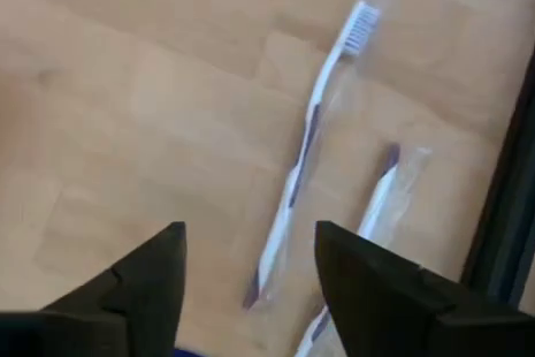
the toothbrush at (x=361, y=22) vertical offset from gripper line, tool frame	Up: 62 millimetres.
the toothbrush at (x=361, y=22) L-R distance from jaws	Right: 79 millimetres.
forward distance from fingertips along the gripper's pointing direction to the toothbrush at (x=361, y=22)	147 millimetres.
